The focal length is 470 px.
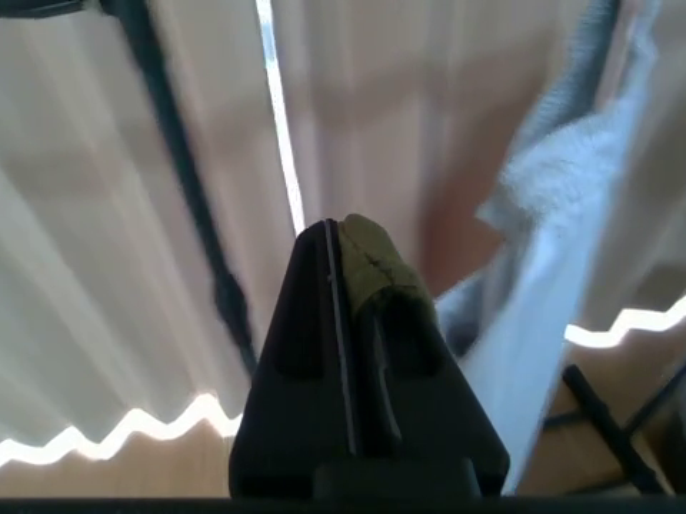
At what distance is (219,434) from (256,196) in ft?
2.27

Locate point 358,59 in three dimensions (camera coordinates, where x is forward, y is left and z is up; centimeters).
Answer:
(60.8, -1.7, 26.0)

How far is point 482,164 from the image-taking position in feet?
2.57

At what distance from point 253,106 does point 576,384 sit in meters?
1.01

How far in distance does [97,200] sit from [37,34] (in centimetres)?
23.7

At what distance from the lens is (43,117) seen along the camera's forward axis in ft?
1.82

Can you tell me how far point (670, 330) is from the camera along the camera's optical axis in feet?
4.14

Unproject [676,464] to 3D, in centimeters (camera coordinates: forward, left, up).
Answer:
(97.1, -66.1, -41.5)

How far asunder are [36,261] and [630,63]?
81.7cm

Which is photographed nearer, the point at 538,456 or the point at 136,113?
the point at 136,113

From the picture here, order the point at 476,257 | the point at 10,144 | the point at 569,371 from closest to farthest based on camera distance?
the point at 10,144 < the point at 476,257 < the point at 569,371

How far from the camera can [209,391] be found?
1.08m

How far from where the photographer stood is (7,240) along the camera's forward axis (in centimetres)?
67.8

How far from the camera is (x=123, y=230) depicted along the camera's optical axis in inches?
27.82

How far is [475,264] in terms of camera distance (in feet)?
3.14

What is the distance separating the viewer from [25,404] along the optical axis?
96.9 centimetres

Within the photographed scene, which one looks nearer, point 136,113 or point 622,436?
point 136,113

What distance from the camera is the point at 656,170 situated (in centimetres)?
88.0

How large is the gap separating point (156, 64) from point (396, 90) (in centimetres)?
42.8

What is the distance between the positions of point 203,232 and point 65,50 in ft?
1.06

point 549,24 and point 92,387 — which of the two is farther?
point 92,387

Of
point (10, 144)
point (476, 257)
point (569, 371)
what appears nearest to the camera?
point (10, 144)

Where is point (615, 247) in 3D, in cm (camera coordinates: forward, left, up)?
(101.6, -56.7, 1.9)
